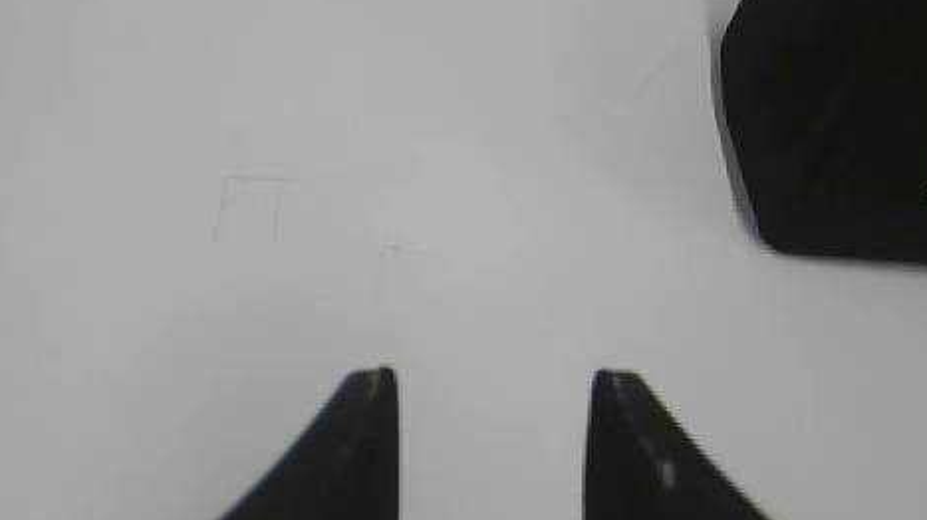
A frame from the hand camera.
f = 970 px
For the fingertips to be even with the bag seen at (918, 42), the arm must advance 282 mm.
Taken left-right from the claw, the bag is located 169 mm right.
